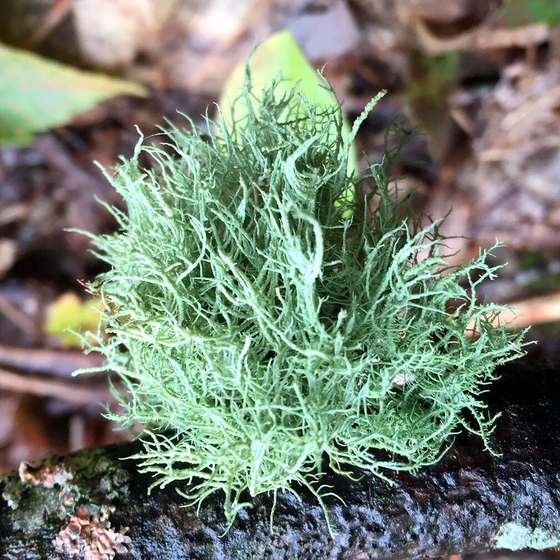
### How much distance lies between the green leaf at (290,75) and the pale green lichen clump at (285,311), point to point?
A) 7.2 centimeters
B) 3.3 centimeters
A)

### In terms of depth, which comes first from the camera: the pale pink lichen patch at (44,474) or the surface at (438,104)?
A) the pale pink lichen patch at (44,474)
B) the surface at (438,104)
A)

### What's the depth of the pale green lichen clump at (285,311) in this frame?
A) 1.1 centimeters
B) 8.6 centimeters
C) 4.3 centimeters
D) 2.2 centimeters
B)

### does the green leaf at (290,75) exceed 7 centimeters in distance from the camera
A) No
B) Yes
B)

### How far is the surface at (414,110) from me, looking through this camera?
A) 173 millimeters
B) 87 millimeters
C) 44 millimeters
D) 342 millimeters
A)

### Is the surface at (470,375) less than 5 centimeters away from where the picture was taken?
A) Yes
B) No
B)

